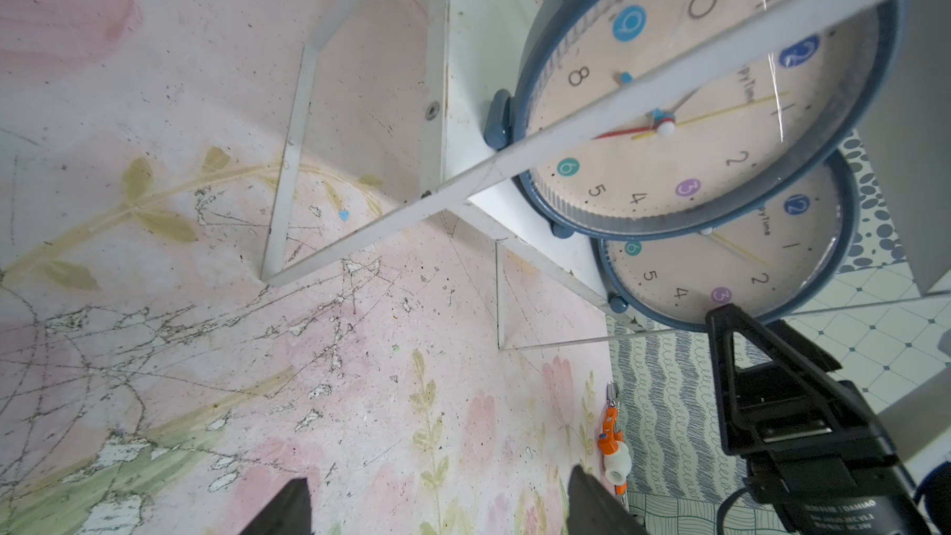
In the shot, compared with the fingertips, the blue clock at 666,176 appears higher.
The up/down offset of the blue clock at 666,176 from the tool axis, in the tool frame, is 6.1 centimeters up.
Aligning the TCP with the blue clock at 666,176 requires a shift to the right.
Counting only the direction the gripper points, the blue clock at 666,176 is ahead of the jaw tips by 10.9 centimeters.
